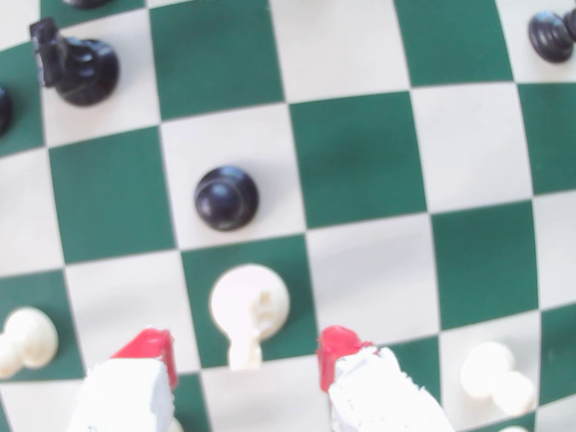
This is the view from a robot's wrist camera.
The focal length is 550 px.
Operator: Camera-wise, the surface at (57, 64) or the surface at (332, 112), which is closer?
Robot: the surface at (57, 64)
Operator: How do the surface at (419, 352) and the surface at (15, 354) compare, which is closer to the camera?
Robot: the surface at (15, 354)
Operator: How far does the surface at (407, 276) lie from the point of view of this shot? Round it.
Robot: 0.16 metres
Operator: Where along the depth axis is the surface at (433, 79), counting from the camera? Round it.
Robot: 0.16 metres
Operator: Can you estimate how far the surface at (433, 79) is from the surface at (332, 112)? Round it.
Robot: 0.03 metres
